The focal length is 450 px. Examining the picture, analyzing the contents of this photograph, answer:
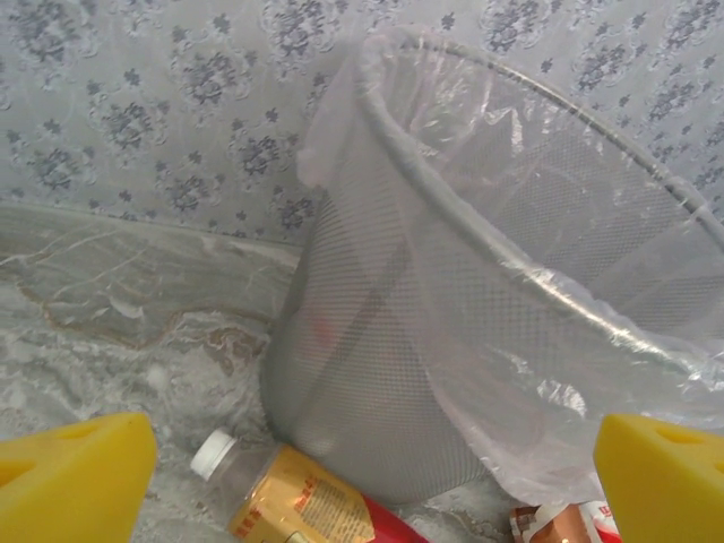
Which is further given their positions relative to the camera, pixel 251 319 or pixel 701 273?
pixel 251 319

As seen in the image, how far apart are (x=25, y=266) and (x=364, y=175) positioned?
33.8cm

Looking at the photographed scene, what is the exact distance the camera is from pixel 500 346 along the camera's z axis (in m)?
0.172

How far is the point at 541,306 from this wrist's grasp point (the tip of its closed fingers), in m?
0.088

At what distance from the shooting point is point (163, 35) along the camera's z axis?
13.38 inches

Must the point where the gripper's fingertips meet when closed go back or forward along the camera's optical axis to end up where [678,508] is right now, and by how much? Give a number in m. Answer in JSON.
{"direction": "back", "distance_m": 0.024}

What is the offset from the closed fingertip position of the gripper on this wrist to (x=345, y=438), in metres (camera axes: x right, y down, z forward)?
(-0.016, 0.073, 0.195)

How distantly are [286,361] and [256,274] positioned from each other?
0.539 ft

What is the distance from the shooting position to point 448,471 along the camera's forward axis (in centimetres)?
27.0

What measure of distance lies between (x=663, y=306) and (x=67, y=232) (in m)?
0.494

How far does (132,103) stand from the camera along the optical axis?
37.5 cm

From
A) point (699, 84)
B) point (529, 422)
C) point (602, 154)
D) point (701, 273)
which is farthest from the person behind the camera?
point (699, 84)

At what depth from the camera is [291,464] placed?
0.293 metres

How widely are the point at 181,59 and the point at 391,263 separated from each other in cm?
28.3

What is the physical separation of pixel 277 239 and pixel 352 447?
29.7 centimetres

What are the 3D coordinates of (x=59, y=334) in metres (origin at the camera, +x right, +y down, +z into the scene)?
(-0.243, 0.049, 0.346)

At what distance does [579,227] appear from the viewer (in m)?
0.363

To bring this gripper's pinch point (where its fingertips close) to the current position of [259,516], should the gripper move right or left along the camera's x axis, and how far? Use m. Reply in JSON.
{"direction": "left", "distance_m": 0.068}

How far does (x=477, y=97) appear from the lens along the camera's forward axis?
332mm

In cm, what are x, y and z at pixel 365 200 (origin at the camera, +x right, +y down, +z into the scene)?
(-0.1, -3.2, 20.2)

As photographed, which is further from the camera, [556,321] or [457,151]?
[457,151]

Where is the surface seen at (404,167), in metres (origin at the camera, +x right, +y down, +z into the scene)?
(0.014, -0.040, 0.170)

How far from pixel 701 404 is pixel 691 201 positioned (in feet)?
0.682

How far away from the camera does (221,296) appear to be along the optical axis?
1.418ft

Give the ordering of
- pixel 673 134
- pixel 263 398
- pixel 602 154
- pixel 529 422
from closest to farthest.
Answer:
pixel 529 422 → pixel 602 154 → pixel 263 398 → pixel 673 134

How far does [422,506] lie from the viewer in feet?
1.238

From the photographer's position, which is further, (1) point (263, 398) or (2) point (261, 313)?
(2) point (261, 313)
